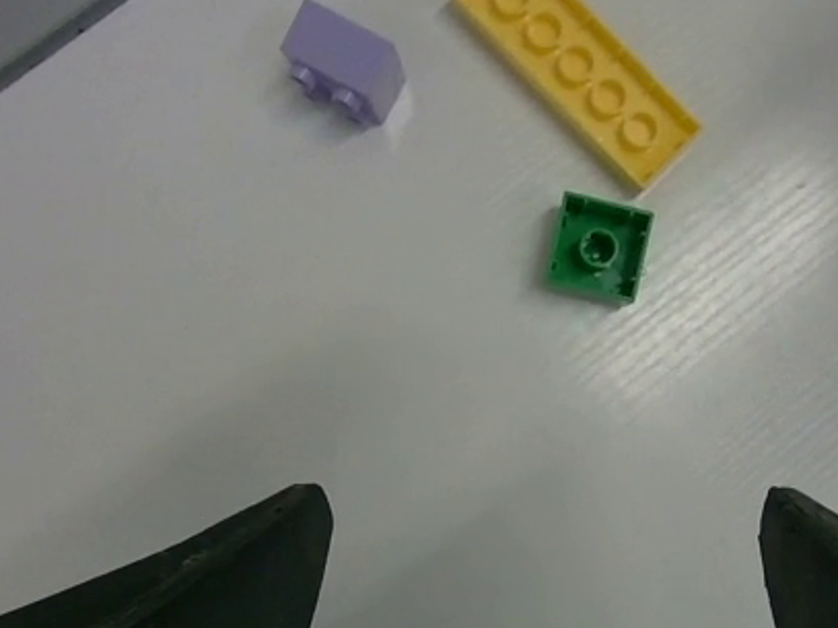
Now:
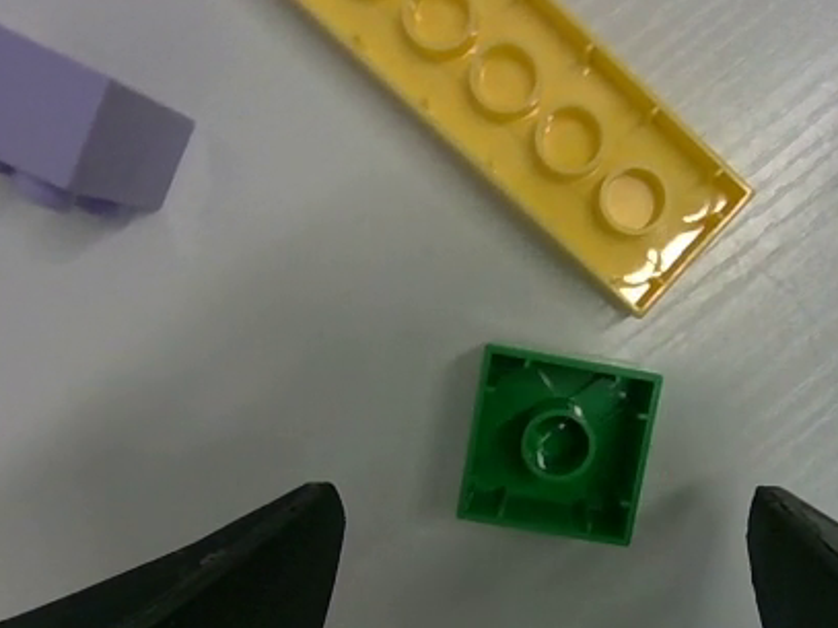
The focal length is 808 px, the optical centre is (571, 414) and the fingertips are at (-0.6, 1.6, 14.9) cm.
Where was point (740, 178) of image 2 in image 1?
[696, 119]
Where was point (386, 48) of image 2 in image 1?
[514, 45]
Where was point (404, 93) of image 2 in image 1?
[523, 69]
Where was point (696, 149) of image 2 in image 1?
[674, 105]
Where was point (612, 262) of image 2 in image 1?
[630, 162]
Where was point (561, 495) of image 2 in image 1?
[600, 274]
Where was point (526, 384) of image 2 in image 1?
[584, 217]
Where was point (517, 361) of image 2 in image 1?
[580, 201]
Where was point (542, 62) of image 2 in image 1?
[595, 57]
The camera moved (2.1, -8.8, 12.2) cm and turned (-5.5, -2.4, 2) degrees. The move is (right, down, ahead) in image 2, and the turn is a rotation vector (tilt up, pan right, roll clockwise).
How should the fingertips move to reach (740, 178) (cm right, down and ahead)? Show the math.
In image 1: (696, 119)
Lens distortion: small
Corrected for the turn = (696, 119) rotated by (5.5, 2.4, -2) degrees = (725, 20)
Parallax in y = 20 − 178 = -158 px
Pixels from centre = 20 − 414 = -394 px
Depth = (focal length × move down − pixels from centre × move ahead) ÷ parallax = (808 × (-8.8) − (-394) × 12.2) ÷ (-158) = (-7110.4 − (-4806.8)) ÷ (-158) = -2303.6 ÷ (-158) = 14.6 cm
Right of the camera = (x − centre x) × depth ÷ focal length = (740 − 571) × 14.6 ÷ 808 = 3.1 cm
Down from the camera = (y − centre y) × depth ÷ focal length = (178 − 414) × 14.6 ÷ 808 = -4.3 cm
Offset = (right, down, depth) − fingertips = (3.1, -4.3, 14.6) − (-0.6, 1.6, 14.9) = (3.7, -5.9, -0.3) cm
Would closing now pinch that exact spot? no
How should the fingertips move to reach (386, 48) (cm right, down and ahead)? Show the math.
In image 1: (514, 45)
Lens distortion: small
Corrected for the turn = (514, 45) rotated by (5.5, 2.4, -2) degrees = (531, -50)
Parallax in x = 531 − 386 = 145 px
Pixels from centre = 531 − 571 = -40 px
Depth = (focal length × move right − pixels from centre × move ahead) ÷ parallax = (808 × 2.1 − (-40) × 12.2) ÷ 145 = (1696.8 − (-488)) ÷ 145 = 2184.8 ÷ 145 = 15.1 cm
Right of the camera = (x − centre x) × depth ÷ focal length = (386 − 571) × 15.1 ÷ 808 = -3.5 cm
Down from the camera = (y − centre y) × depth ÷ focal length = (48 − 414) × 15.1 ÷ 808 = -6.8 cm
Offset = (right, down, depth) − fingertips = (-3.5, -6.8, 15.1) − (-0.6, 1.6, 14.9) = (-2.9, -8.4, 0.2) cm
Would closing now pinch that exact spot? no
